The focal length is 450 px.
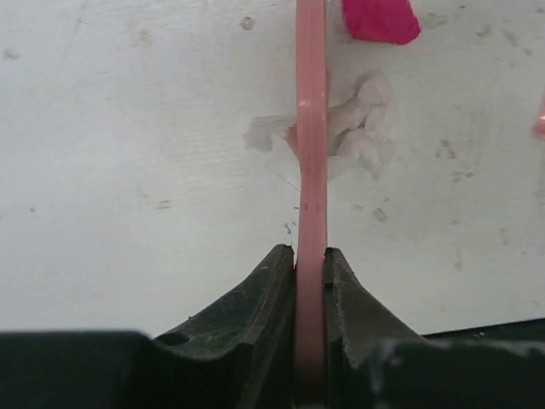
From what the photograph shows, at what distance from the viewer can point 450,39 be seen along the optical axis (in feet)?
0.811

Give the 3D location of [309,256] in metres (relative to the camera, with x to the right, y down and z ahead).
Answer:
(0.011, 0.015, 0.128)

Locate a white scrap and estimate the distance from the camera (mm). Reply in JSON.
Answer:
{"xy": [361, 130], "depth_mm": 273}

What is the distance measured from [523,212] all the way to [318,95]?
0.713ft

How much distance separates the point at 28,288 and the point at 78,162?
0.111 m

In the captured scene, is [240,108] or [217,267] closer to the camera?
[240,108]

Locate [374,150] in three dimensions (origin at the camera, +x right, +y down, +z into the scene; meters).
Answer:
(0.065, -0.034, 0.278)

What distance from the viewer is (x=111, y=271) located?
331 millimetres

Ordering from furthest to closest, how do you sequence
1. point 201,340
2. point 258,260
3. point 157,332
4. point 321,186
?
point 157,332, point 258,260, point 321,186, point 201,340

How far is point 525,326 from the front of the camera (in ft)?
1.070

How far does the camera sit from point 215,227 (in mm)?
310

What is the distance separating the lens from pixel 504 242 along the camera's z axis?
0.298 metres

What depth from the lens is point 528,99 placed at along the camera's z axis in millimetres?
257

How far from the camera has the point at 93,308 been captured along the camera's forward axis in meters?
0.345

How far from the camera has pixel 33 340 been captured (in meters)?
0.037

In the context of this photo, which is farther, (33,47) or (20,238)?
(20,238)

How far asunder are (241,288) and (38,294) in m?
0.291
